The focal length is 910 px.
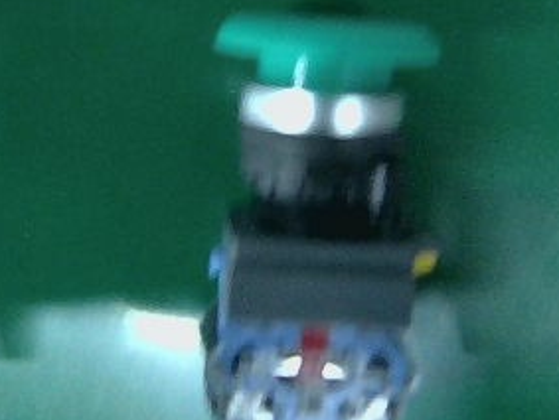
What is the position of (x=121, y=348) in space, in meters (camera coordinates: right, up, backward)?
(-0.032, -0.027, -0.185)

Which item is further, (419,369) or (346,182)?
(419,369)

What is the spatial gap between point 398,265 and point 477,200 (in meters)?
0.030

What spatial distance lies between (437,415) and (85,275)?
0.249 ft

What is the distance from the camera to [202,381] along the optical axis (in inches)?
7.35

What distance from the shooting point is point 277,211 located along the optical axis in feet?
0.559

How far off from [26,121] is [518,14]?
0.097 metres

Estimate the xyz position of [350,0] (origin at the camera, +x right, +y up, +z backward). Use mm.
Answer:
(14, 40, -174)

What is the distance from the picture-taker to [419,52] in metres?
0.174

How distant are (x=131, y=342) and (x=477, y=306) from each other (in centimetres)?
6.9

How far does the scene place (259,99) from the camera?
0.551ft

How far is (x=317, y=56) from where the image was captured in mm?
164

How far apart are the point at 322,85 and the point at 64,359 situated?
0.248 ft

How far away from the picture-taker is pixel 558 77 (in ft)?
0.588

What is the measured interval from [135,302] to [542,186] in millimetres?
83

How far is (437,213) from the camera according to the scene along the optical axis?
18.3 cm

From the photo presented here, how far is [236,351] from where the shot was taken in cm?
16.9

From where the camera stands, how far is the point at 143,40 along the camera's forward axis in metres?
0.173

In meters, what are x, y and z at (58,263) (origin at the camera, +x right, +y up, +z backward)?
(-0.044, -0.011, -0.181)
